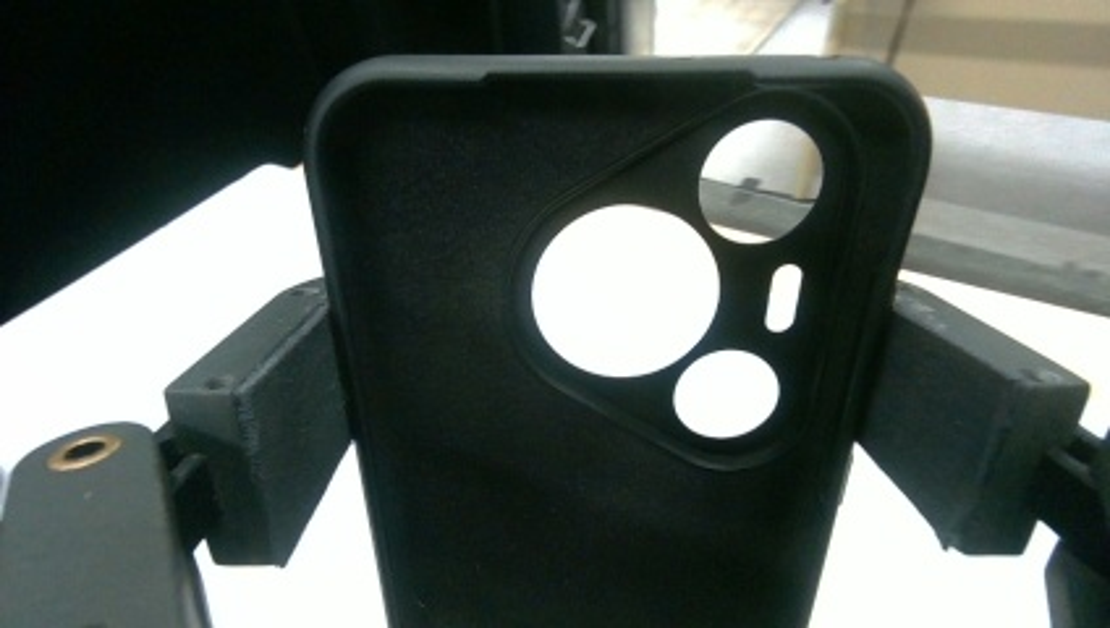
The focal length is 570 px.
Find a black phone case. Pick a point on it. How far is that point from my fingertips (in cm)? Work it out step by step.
Where the fingertips would meet: at (599, 346), depth ≈ 11.2 cm
Black phone case: at (569, 516), depth ≈ 9.5 cm
Ahead = object depth - fingertip depth = 9.5 - 11.2 = -1.7 cm
Right of the fingertips ≈ -0.6 cm
Down from the fingertips ≈ 2.8 cm
Total distance = √(ahead² + right² + down²) = √((-1.7)² + (-0.6)² + 2.8²) = 3.3 cm
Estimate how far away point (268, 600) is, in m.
0.29
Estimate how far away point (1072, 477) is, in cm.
6.4
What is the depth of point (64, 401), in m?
0.41
